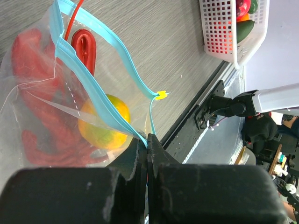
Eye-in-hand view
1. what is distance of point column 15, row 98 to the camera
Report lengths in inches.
Approx. 9.6 in
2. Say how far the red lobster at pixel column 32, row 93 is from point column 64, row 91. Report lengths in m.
Approx. 0.041 m
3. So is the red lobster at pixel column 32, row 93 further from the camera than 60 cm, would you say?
No
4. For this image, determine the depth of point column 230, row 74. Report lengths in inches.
Approx. 28.1 in
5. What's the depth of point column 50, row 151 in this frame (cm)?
Approx. 28.2 cm
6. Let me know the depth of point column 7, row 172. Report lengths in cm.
Approx. 25.2 cm
